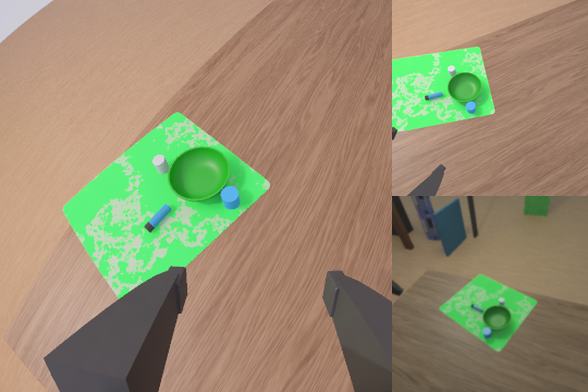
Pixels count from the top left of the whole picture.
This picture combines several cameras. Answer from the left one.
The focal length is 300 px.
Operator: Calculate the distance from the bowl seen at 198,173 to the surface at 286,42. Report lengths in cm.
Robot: About 41.8 centimeters
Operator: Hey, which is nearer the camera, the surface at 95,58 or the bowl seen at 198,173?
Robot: The bowl seen at 198,173
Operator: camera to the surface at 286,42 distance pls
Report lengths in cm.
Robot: About 62.5 centimeters
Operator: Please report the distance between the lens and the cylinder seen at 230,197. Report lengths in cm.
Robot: About 42.8 centimeters
